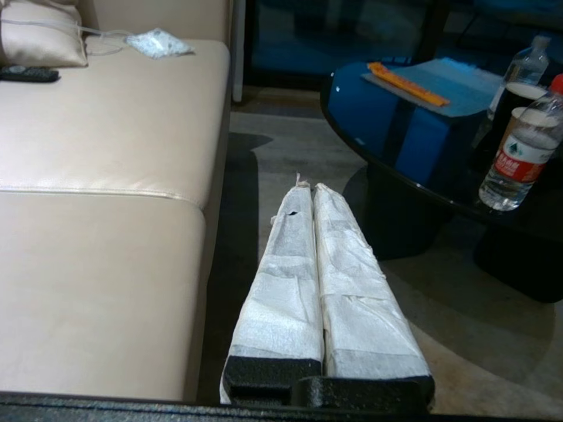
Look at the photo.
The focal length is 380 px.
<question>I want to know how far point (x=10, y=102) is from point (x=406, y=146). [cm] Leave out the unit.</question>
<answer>81.1</answer>
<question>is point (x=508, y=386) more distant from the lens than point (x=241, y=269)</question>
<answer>nope</answer>
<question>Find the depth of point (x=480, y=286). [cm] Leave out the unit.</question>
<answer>108.4</answer>
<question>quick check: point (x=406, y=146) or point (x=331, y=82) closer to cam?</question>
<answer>point (x=406, y=146)</answer>
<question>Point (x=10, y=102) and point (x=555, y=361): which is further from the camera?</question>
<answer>point (x=555, y=361)</answer>
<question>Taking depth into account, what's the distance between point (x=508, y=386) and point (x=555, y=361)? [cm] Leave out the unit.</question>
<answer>16.8</answer>
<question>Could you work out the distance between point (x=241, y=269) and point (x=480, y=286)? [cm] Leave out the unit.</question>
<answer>68.7</answer>
